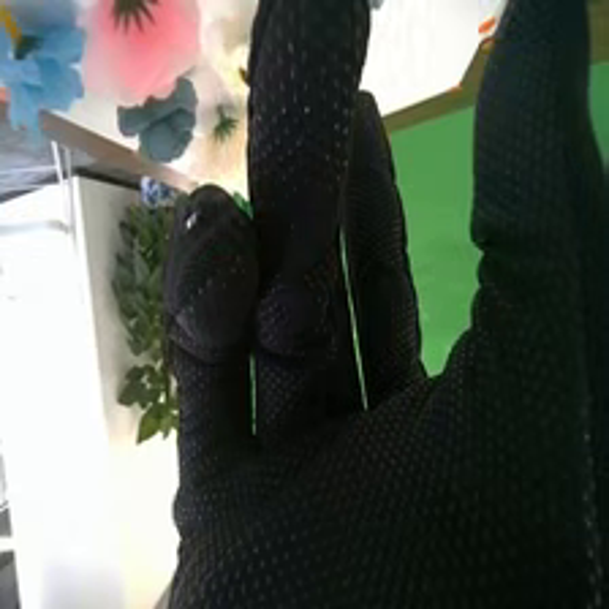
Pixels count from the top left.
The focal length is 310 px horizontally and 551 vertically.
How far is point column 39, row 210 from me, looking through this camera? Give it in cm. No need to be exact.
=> Depth: 232cm.
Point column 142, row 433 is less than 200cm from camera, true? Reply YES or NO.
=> NO
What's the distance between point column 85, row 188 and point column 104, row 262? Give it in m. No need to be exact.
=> My estimate is 0.33m.
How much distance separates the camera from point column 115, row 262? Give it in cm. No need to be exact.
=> Its depth is about 249cm.
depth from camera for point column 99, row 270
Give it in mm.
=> Roughly 2370mm from the viewpoint.
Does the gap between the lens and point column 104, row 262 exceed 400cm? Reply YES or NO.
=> NO
